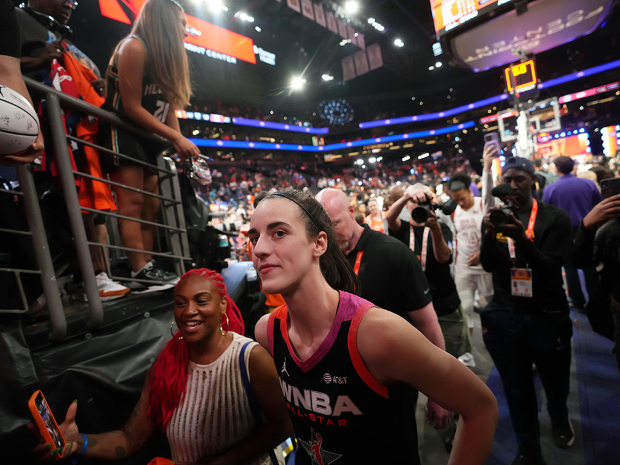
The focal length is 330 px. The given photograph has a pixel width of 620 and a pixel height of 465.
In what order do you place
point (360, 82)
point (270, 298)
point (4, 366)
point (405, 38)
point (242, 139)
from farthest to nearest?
1. point (360, 82)
2. point (242, 139)
3. point (405, 38)
4. point (270, 298)
5. point (4, 366)

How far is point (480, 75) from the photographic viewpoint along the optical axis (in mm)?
31466

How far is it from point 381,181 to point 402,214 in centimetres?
3040

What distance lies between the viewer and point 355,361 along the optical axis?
109 centimetres

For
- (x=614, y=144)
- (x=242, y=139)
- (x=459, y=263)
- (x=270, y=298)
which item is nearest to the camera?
(x=270, y=298)

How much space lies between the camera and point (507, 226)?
2193 mm

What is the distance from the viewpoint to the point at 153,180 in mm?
2534

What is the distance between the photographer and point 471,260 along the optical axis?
12.6 feet

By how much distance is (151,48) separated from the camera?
232 cm

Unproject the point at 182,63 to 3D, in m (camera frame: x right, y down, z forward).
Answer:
(-0.95, -1.26, 2.42)

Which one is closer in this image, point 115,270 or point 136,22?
point 136,22

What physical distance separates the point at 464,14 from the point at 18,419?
382 inches

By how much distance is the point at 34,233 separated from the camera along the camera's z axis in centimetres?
159

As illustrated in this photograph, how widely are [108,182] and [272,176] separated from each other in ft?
87.8

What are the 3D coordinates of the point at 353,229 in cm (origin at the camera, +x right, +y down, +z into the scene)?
(31, -2, 230)

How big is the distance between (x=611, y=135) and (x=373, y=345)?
22.3 m

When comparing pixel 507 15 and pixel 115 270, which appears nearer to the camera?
pixel 115 270

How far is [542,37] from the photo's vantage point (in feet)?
29.5

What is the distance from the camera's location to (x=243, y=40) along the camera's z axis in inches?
609

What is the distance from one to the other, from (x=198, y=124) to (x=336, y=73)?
11.4 meters

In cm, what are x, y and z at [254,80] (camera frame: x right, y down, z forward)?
(-427, -1175, 2504)

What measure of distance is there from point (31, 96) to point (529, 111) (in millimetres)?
11163

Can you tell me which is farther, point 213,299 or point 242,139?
point 242,139
